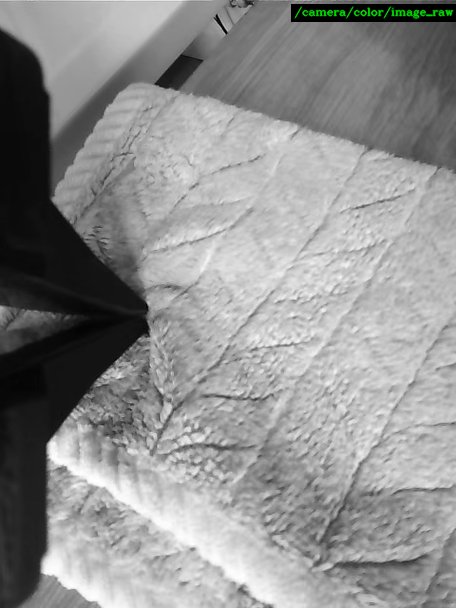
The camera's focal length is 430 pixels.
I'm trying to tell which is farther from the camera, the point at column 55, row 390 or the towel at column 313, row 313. towel at column 313, row 313
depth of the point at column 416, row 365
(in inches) 4.2
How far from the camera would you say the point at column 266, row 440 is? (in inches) 4.1
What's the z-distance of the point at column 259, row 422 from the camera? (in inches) 4.2
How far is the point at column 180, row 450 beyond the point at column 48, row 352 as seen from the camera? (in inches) 0.9
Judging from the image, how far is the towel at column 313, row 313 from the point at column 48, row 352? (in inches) 2.7
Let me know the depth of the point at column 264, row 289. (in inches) 4.8
